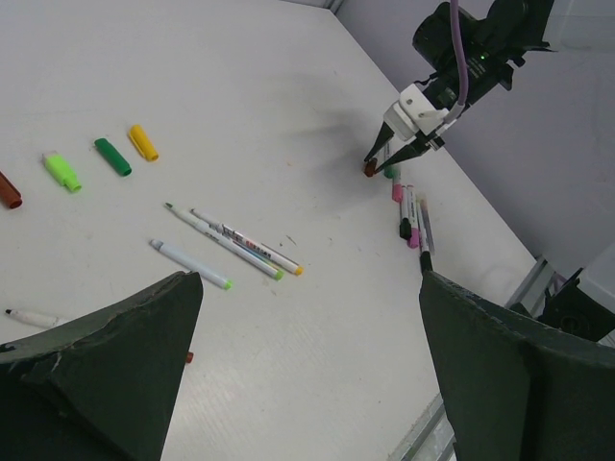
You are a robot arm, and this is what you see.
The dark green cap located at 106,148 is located 0.301m from the end effector's fingertips.
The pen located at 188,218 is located 0.249m from the end effector's fingertips.
